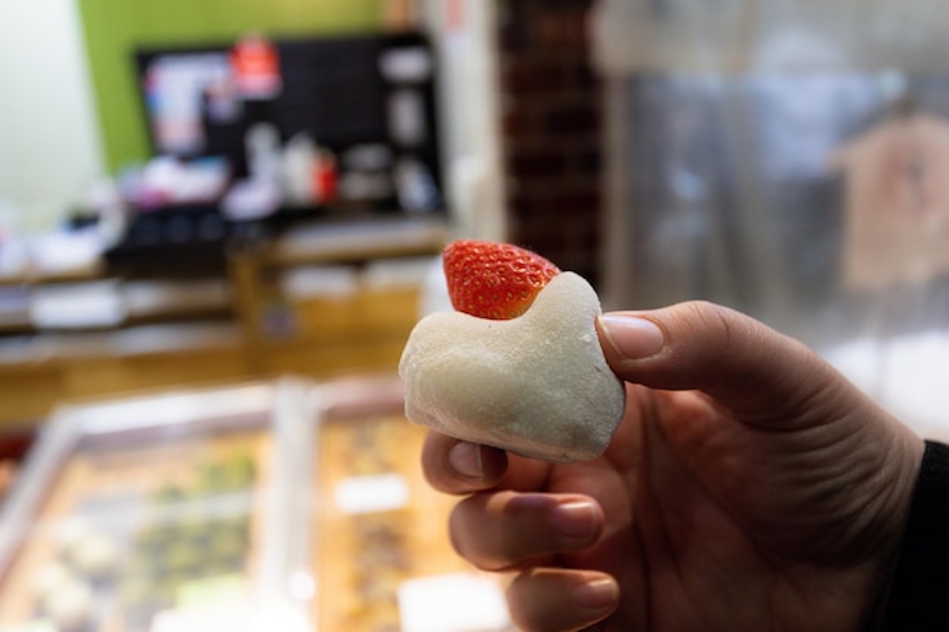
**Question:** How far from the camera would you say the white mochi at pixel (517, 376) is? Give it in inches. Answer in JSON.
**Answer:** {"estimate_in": 8.7}

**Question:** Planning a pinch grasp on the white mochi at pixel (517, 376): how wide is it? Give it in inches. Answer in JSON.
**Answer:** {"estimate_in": 1.9}

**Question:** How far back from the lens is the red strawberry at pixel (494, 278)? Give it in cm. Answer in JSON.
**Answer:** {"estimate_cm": 23.4}

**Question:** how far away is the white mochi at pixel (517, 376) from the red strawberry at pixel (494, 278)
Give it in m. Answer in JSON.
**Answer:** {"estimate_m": 0.026}

